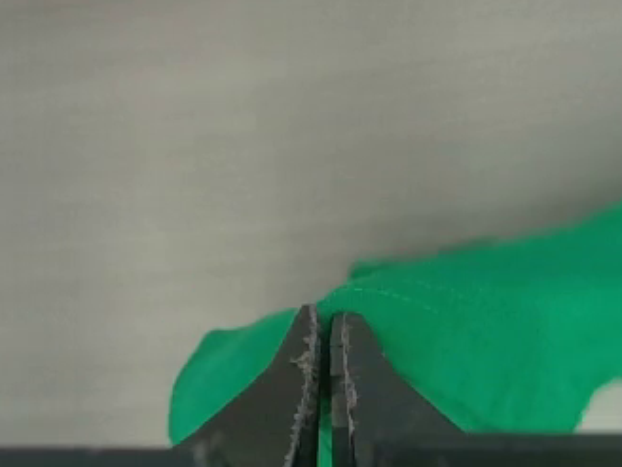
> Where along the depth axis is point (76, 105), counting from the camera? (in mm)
471 millimetres
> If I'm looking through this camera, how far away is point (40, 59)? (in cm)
48.1 centimetres
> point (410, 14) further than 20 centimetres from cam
yes
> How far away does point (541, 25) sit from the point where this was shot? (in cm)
41.5 centimetres
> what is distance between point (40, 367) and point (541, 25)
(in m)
0.354 metres
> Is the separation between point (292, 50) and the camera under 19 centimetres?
no
